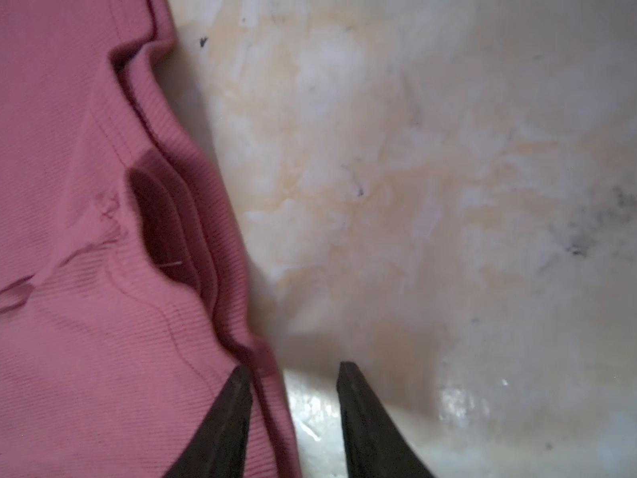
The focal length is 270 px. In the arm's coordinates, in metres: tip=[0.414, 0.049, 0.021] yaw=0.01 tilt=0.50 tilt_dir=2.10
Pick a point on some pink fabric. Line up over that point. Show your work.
Pink fabric: at (64, 188)
Where the gripper would land: (296, 375)
Error right in the picture: about -0.105 m
Error up in the picture: about 0.069 m
Picture right, in the arm's axes = (cos(yaw), sin(yaw)) = (cos(0.01), sin(0.01)) = (1.000, 0.010)
Picture up, in the arm's axes = (-sin(yaw), cos(yaw)) = (-0.010, 1.000)
Move = error right * picture right + error up * picture up = -0.105 * (1.000, 0.010) + 0.069 * (-0.010, 1.000) = (-0.106, 0.068) m
Goal = tip + move = (0.414, 0.049) + (-0.106, 0.068) = (0.308, 0.117) m
Length of the move = sqrt((-0.106)^2 + 0.068^2) = 0.126 m
Lined up already (within 0.02 m)? 0.126 >= 0.02, so no
